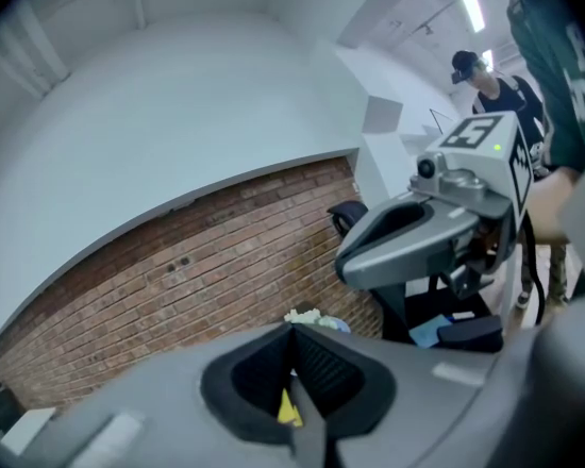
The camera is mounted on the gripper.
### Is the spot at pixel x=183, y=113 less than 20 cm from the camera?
Nope

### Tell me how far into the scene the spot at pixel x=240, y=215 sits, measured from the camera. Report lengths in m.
Around 0.733 m

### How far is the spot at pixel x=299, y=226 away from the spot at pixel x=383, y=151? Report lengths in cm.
Around 69.0 cm

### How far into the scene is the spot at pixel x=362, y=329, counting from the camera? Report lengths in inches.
Around 37.3 in

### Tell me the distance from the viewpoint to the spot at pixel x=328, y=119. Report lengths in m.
Around 0.809 m

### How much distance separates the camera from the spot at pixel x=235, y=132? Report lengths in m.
Around 0.612 m

